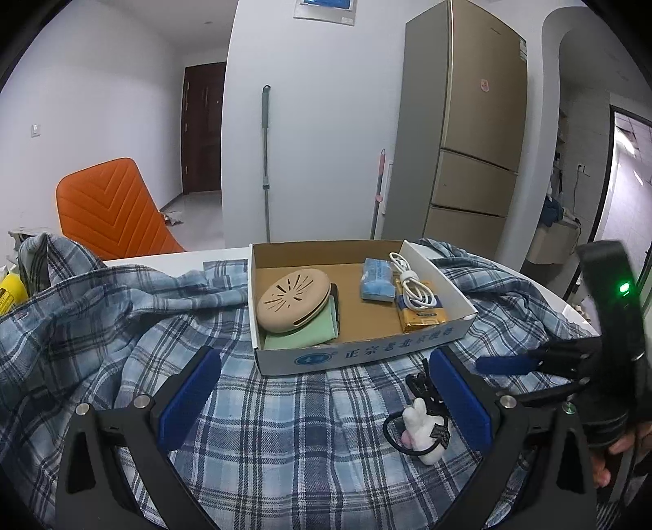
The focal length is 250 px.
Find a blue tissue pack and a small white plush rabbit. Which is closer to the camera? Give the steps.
Blue tissue pack: at (377, 285), depth ≈ 30.6 cm
Small white plush rabbit: at (419, 425), depth ≈ 14.8 cm
Depths: 14.8 < 30.6
Closer: small white plush rabbit
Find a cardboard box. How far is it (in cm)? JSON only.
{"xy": [358, 343], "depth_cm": 20.4}
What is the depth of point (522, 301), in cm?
29.0
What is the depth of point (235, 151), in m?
1.14
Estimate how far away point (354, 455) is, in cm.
14.7
